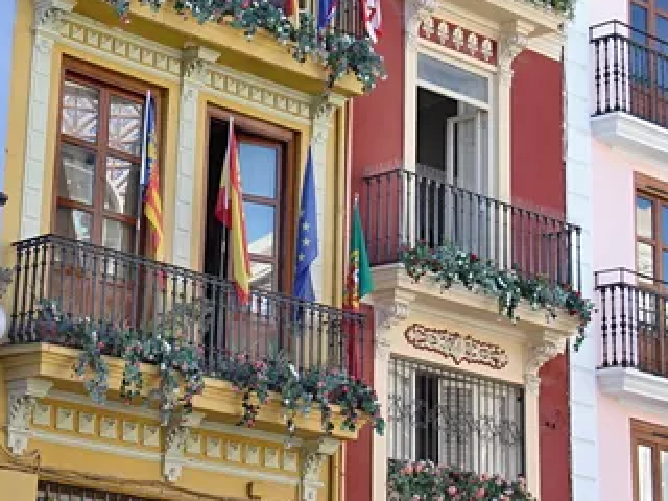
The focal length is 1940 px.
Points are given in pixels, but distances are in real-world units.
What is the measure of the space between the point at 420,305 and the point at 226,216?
270 cm

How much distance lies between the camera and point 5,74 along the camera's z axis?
1596 cm

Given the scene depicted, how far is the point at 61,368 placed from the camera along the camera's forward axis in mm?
15194

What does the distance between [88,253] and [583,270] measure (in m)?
6.80

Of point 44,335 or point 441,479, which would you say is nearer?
point 44,335

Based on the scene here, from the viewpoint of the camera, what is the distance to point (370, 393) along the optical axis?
17.3 meters

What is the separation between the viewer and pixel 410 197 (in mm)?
18858

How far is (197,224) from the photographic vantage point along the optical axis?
678 inches

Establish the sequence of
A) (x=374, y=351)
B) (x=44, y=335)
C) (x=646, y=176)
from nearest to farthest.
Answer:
(x=44, y=335)
(x=374, y=351)
(x=646, y=176)

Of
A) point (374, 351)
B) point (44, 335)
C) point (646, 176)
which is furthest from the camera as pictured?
point (646, 176)

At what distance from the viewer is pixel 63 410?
15.8m

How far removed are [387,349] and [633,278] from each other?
3998 mm

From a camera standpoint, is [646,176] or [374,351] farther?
[646,176]

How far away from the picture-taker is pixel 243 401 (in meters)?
16.4

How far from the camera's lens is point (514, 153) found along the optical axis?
20.5 metres

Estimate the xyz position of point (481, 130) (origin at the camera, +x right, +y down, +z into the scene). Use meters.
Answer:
(1.55, -1.26, 20.46)

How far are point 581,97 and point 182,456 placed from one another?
7.17 m

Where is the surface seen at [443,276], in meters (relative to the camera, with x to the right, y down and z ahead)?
(1.04, 0.25, 18.50)

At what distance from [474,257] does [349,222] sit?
1.34 meters

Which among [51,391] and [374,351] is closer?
[51,391]

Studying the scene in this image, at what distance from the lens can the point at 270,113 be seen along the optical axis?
59.5ft

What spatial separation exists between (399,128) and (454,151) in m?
1.30

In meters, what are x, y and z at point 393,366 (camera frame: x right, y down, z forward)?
(0.57, 1.11, 18.69)
